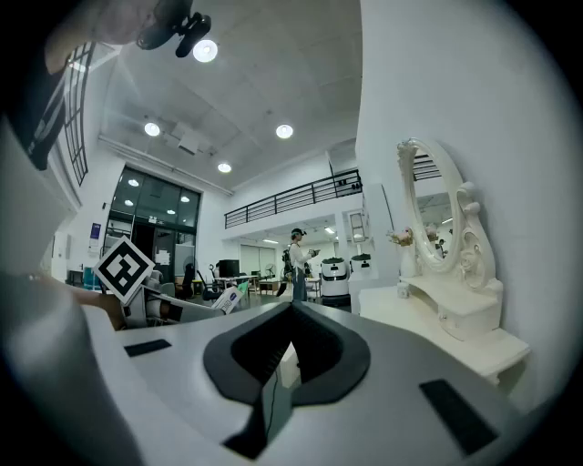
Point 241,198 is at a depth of 19.4 feet.
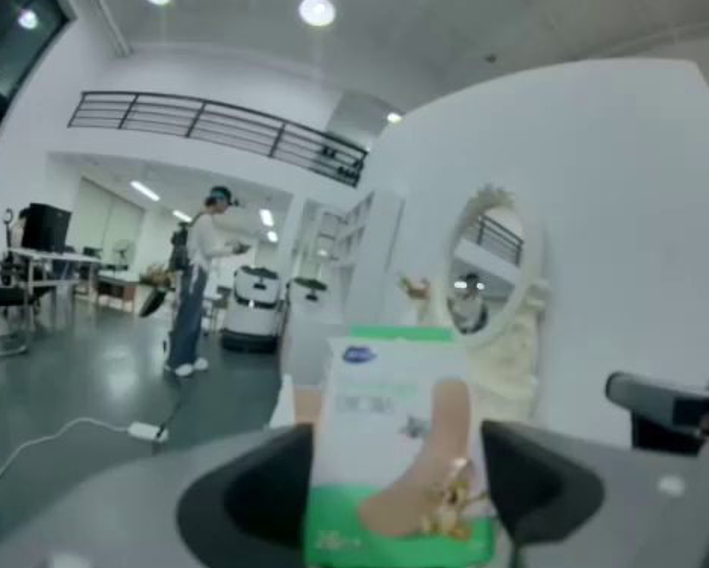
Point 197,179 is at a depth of 11.6 feet.
